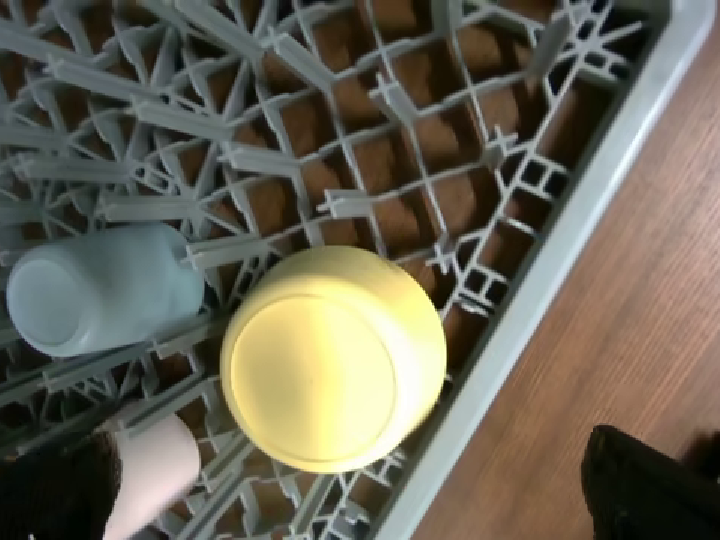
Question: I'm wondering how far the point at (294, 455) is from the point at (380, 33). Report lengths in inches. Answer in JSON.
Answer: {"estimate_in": 9.5}

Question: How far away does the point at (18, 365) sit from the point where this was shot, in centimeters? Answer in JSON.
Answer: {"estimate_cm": 37.2}

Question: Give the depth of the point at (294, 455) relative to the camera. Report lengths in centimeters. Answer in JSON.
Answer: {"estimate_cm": 23.5}

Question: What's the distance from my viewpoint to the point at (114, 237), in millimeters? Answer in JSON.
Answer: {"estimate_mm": 264}

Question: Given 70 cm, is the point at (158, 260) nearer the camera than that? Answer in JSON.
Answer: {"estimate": true}

